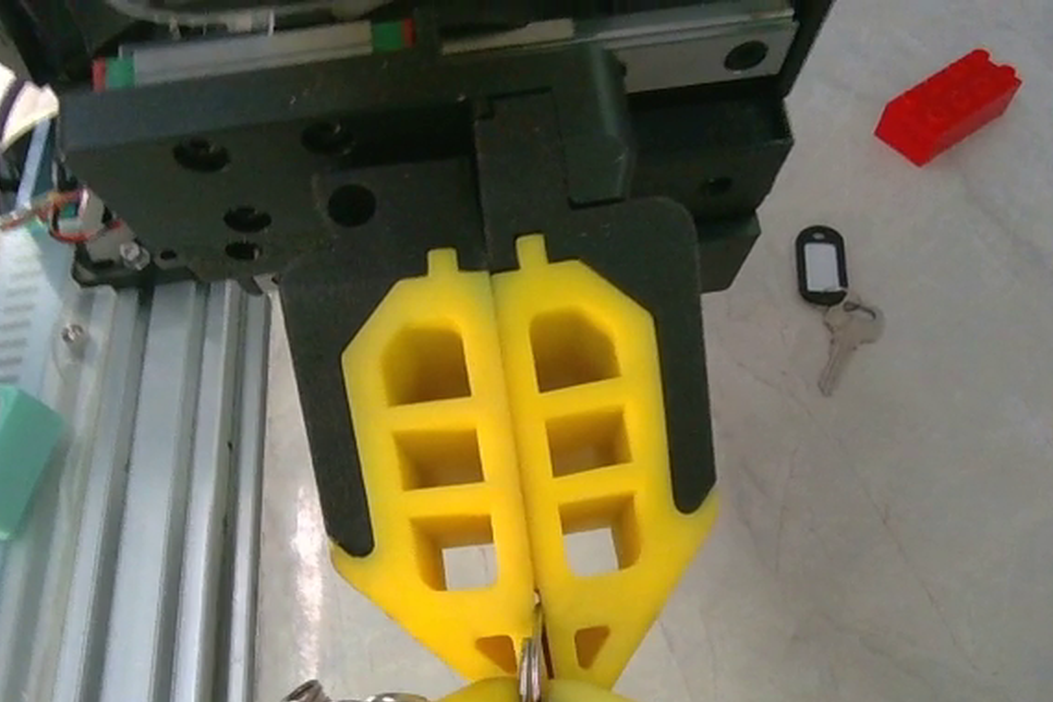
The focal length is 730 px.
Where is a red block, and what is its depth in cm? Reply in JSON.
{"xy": [959, 100], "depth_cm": 35.7}
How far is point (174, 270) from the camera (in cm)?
36.7
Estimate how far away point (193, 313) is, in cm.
36.0
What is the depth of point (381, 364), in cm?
9.3
